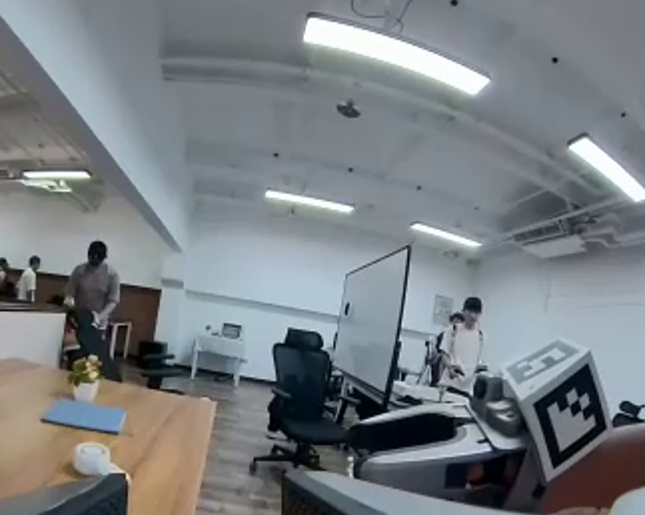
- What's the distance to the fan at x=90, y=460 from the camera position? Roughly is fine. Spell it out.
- thirty-five centimetres
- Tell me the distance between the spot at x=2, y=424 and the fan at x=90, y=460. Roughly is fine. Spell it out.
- thirty-one centimetres
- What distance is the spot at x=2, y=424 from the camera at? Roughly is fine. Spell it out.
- thirty-five centimetres
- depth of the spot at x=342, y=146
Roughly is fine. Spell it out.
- four hundred seven centimetres
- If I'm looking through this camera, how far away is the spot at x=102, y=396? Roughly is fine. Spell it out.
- seventy-six centimetres
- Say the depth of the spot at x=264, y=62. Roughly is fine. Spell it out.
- two hundred seventy-six centimetres
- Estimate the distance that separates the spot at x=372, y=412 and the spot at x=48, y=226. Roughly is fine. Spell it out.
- six hundred ten centimetres
